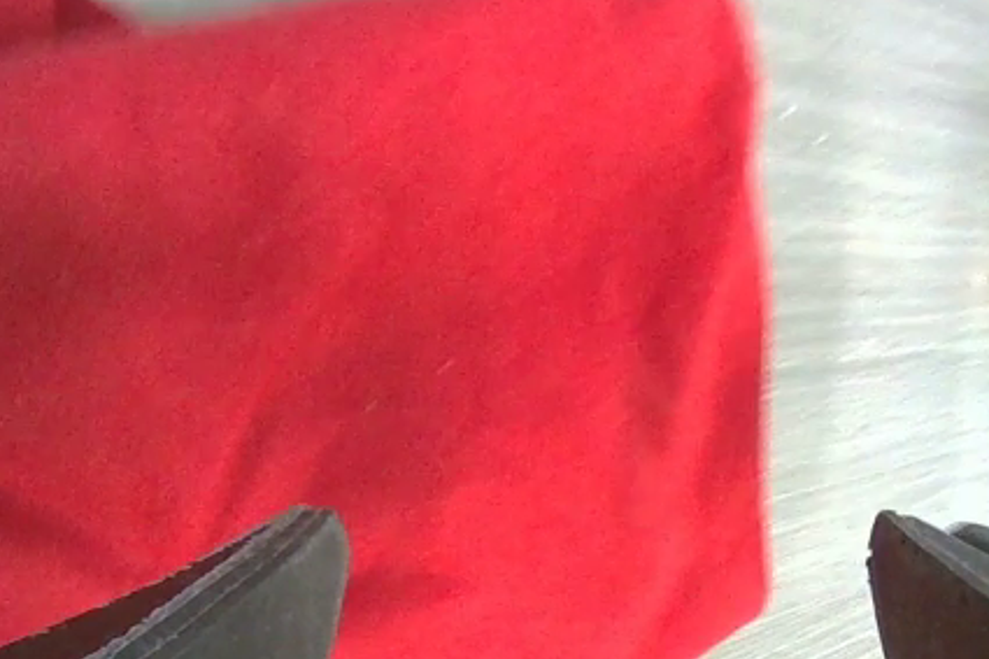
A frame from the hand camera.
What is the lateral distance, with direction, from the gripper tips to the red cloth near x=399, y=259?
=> left: 4.9 centimeters
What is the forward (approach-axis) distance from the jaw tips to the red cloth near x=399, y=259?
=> 8.4 centimeters
